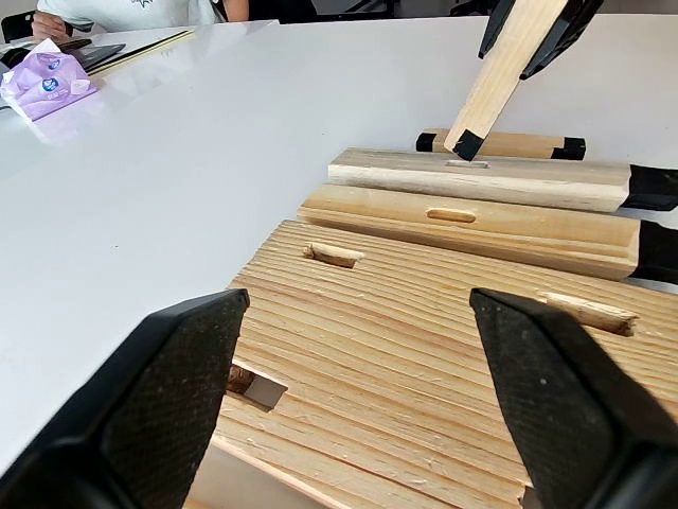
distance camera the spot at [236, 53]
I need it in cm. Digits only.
58.3
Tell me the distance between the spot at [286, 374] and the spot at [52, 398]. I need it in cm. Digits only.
15.2
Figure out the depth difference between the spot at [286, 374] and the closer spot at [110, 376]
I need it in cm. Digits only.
9.6
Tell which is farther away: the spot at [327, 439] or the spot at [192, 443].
spot at [327, 439]
